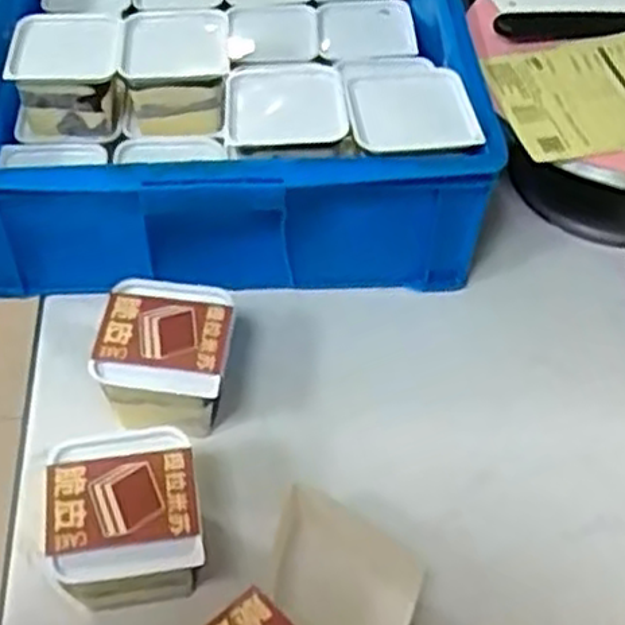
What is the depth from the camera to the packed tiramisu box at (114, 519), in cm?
59.5
